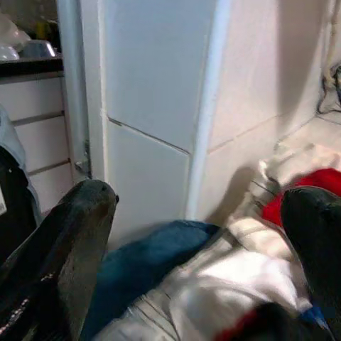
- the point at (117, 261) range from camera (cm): 25.2
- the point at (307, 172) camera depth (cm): 27.1
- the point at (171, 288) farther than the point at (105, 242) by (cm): 7.9
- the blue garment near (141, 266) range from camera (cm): 24.8
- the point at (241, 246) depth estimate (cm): 22.1
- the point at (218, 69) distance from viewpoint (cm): 22.6
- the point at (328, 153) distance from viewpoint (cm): 28.8
